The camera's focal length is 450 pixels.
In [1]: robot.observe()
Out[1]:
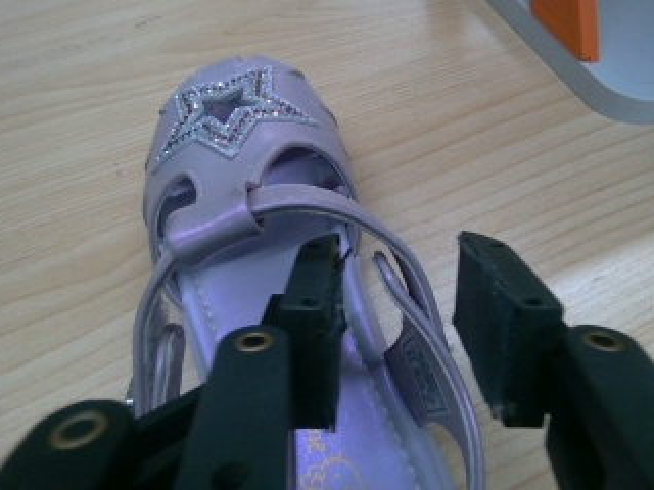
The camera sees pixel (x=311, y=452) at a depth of 12.4cm.
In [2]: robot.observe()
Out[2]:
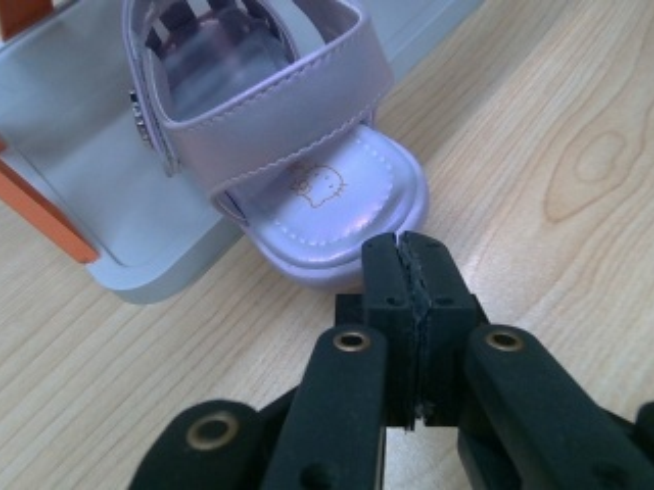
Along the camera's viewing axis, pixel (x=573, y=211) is 14.1cm out.
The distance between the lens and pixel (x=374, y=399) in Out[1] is 12.9cm.
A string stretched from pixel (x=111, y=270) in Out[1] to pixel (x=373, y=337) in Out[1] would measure 10.6cm.
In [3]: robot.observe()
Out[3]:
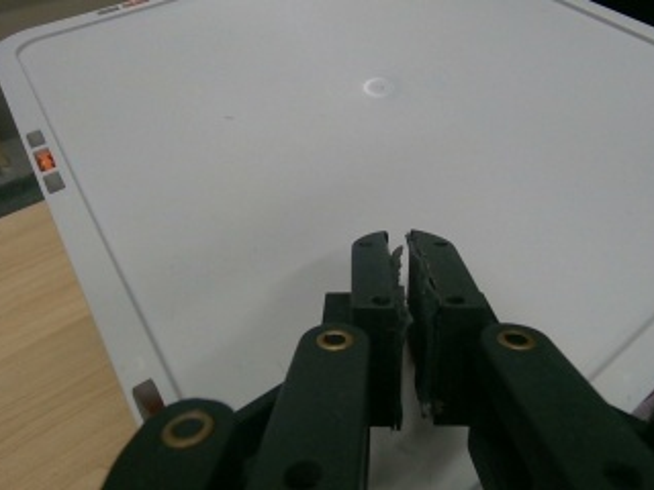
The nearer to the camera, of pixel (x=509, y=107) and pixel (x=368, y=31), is pixel (x=509, y=107).
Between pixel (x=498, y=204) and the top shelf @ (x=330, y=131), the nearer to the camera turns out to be pixel (x=498, y=204).
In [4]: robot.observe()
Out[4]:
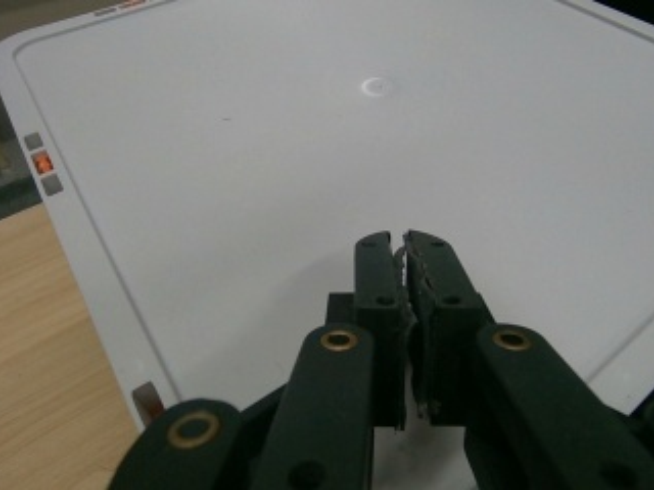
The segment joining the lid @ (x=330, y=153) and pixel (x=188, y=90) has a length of 6.7cm.
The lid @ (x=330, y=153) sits 14.8cm from the camera.
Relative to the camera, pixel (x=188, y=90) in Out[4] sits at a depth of 17.4cm.
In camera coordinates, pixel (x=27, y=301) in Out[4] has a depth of 32.3cm.
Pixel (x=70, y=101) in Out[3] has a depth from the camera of 17.2cm.
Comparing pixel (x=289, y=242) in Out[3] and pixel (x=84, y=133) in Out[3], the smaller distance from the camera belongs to pixel (x=289, y=242) in Out[3].
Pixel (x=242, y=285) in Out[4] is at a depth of 11.7cm.
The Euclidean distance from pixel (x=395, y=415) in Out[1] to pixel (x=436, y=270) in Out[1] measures 5.1cm.
